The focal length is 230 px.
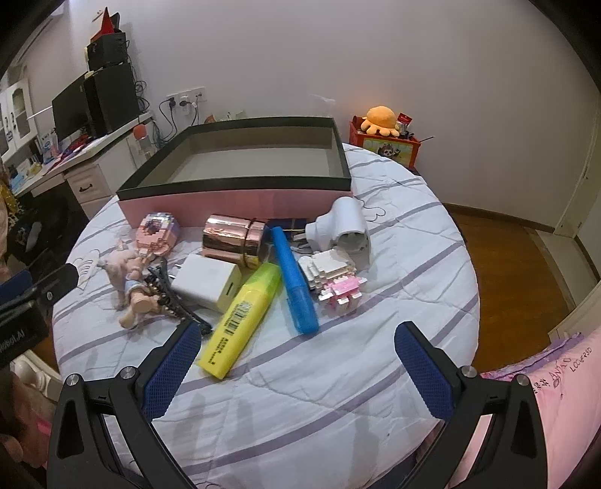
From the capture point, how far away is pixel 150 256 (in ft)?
0.690

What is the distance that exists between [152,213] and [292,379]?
0.228 m

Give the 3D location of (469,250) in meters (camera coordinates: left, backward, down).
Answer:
(-1.117, -1.191, -0.048)

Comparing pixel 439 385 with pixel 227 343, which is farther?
pixel 227 343

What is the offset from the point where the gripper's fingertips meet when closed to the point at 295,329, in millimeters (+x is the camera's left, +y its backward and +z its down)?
(2, -40, 17)

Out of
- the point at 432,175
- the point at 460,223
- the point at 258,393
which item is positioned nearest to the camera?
the point at 258,393

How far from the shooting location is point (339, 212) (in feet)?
0.647

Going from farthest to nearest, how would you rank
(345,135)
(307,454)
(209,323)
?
(345,135) > (209,323) > (307,454)

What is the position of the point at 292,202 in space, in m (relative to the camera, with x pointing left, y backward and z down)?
(0.004, -0.227, -0.055)

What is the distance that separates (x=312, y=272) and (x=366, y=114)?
118.5 centimetres

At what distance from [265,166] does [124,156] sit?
1.038 m

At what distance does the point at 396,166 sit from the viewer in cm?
34.9

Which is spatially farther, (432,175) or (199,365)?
(432,175)

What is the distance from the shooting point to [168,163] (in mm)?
327

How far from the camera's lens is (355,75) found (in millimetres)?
857

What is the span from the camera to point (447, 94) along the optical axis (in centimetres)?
82.8

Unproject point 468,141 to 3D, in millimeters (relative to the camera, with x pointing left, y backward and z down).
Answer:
(-1073, -1015, -725)

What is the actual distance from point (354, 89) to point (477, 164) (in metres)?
0.974

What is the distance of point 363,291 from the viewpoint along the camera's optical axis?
19.0cm

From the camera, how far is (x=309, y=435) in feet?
0.378

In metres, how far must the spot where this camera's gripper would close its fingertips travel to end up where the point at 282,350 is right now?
0.042

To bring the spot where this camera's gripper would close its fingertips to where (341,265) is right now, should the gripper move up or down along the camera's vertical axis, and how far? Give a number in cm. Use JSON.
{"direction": "up", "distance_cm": 3.0}

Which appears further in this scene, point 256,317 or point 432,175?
point 432,175

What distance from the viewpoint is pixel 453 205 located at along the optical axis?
4.522ft

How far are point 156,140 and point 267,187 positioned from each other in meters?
1.355

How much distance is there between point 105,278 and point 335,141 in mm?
366

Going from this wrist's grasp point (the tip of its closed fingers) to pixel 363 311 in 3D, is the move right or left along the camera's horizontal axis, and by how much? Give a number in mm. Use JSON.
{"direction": "right", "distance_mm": 52}
